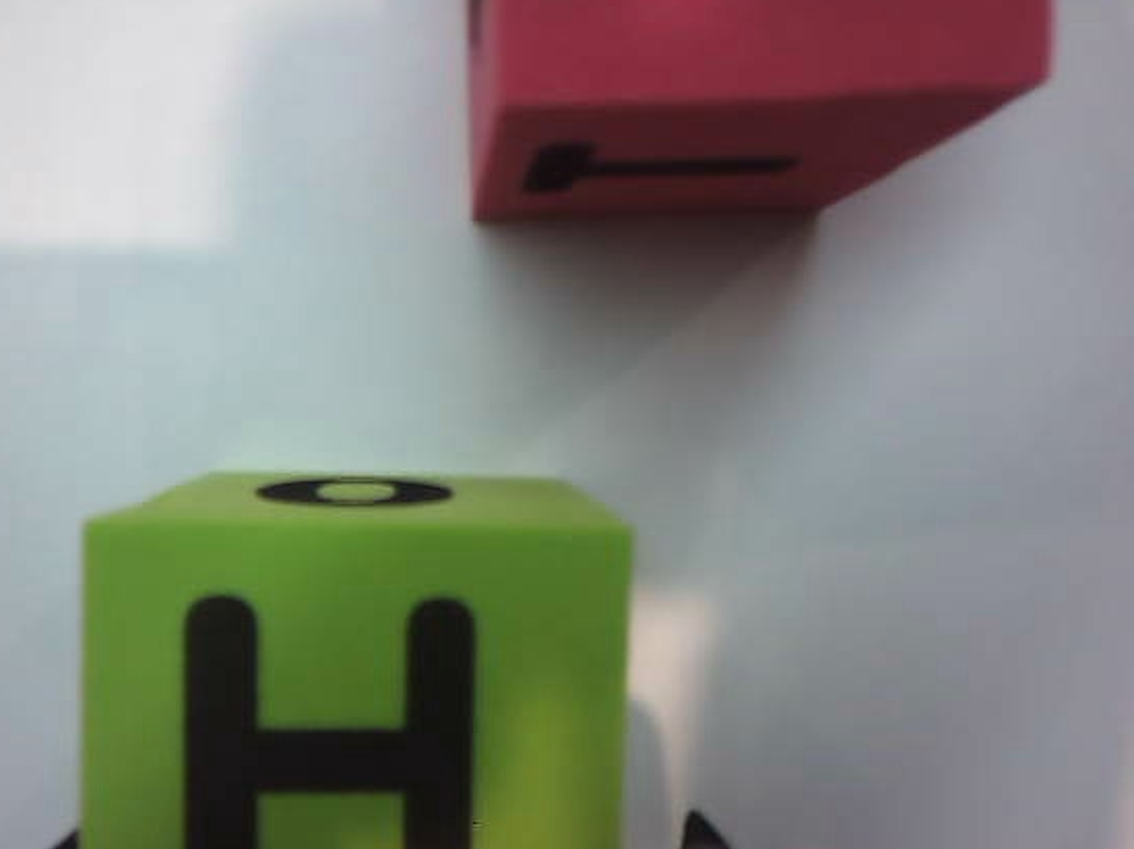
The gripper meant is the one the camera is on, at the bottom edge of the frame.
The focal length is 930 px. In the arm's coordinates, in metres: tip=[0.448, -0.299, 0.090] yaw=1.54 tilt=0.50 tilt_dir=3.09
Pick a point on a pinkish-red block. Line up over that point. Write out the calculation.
Pinkish-red block: pixel (750, 85)
Going straight down, the gripper lands at: (399, 846)
Offset right in the image ≈ 0.031 m
Offset up in the image ≈ 0.073 m
Image right, in the arm's axes = (cos(yaw), sin(yaw)) = (cos(1.54), sin(1.54)) = (0.031, 1.000)
Image up, in the arm's axes = (-sin(yaw), cos(yaw)) = (-1.000, 0.031)
Move = offset right × image right + offset up × image up = 0.031 × (0.031, 1.000) + 0.073 × (-1.000, 0.031) = (-0.072, 0.033) m
Goal = tip + move = (0.448, -0.299) + (-0.072, 0.033) = (0.376, -0.266) m
Length of the move = √((-0.072)² + 0.033²) = 0.079 m
Lined up to begin with (within 0.02 m)? 0.079 ≥ 0.02, so no
